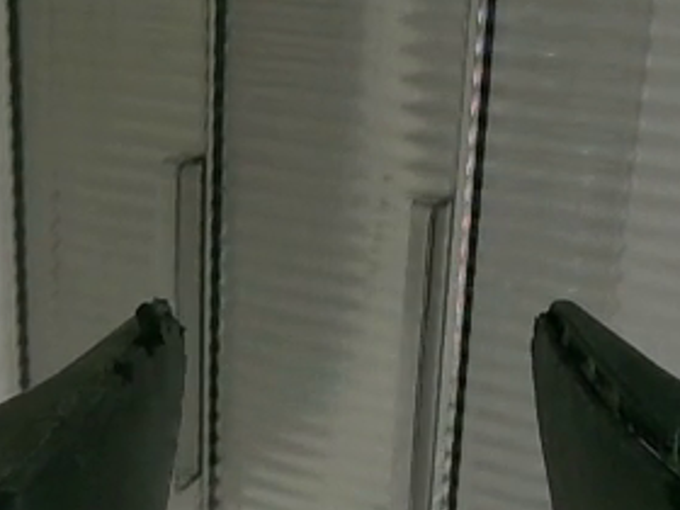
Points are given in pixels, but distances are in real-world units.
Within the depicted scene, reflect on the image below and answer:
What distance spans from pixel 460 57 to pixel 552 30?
16 mm

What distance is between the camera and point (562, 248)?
0.16 meters

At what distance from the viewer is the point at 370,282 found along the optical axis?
7.05 inches

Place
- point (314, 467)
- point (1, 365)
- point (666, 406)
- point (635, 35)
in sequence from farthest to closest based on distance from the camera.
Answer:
1. point (1, 365)
2. point (314, 467)
3. point (635, 35)
4. point (666, 406)

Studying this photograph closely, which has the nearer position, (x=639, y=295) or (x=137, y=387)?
(x=137, y=387)

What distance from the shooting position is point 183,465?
20.7 cm

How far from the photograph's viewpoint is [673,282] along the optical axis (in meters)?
0.16

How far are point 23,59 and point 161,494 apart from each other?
110mm

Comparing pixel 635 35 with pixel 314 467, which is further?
pixel 314 467

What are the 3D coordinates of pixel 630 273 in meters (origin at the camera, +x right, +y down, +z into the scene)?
(0.049, 0.003, 0.162)

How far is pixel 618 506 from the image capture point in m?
0.10

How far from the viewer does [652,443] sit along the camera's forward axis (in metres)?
0.09

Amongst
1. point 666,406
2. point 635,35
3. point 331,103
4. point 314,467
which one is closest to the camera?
point 666,406

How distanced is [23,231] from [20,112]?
0.088 feet

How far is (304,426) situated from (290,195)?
47 mm

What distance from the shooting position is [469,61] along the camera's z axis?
160 mm

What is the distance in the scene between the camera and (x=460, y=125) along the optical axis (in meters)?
0.16

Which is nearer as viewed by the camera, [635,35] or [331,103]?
[635,35]

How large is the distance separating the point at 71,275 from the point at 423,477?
8.7cm

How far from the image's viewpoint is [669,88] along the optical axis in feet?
0.49

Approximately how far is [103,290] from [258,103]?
58 mm

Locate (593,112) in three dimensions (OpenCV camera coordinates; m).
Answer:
(0.042, -0.024, 0.156)

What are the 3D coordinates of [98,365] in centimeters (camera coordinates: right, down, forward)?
(-2.8, 1.3, 11.5)
